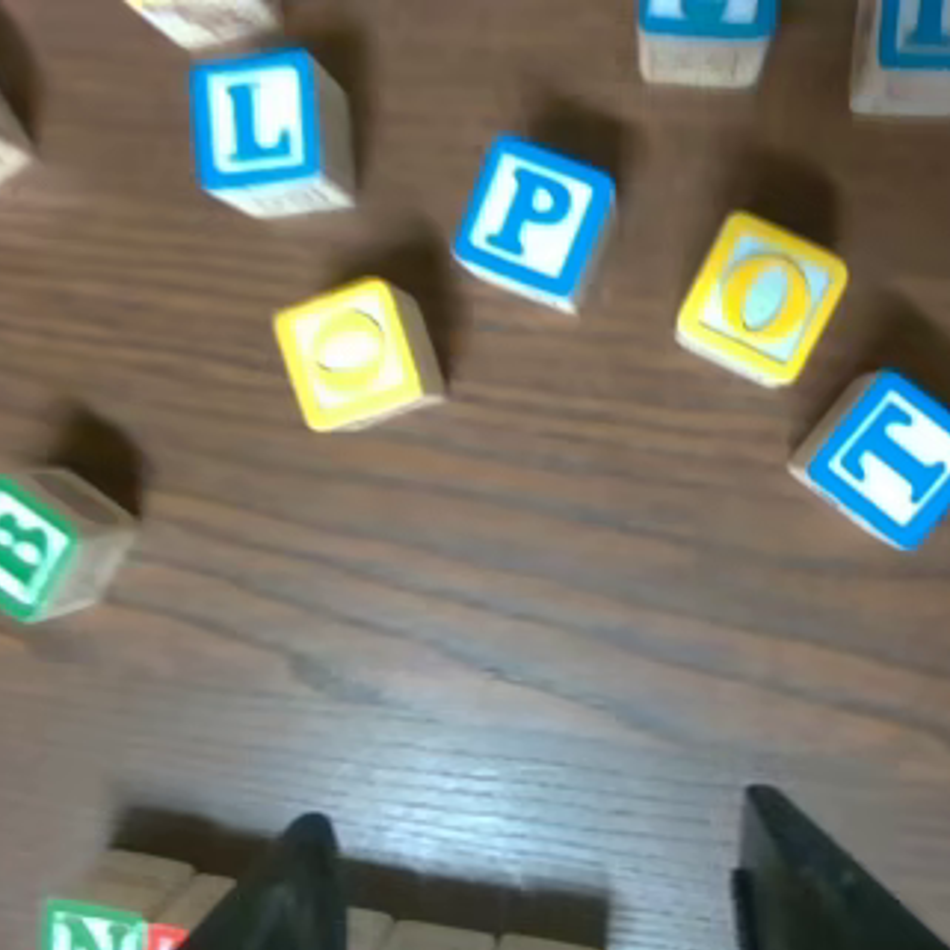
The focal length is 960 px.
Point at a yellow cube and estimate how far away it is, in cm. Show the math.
Location: (767, 291)
Edges: (728, 369), (794, 236)
Span in the image = sqrt((794 - 728)^2 + (369 - 236)^2) = 148 px
Actual span: about 3.2 cm
Depth = focal length * actual span / span in the image = 960 * 3.2 / 148 = 20.8 cm
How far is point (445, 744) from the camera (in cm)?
26.9
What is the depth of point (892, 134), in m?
0.236
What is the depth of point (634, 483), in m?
0.254
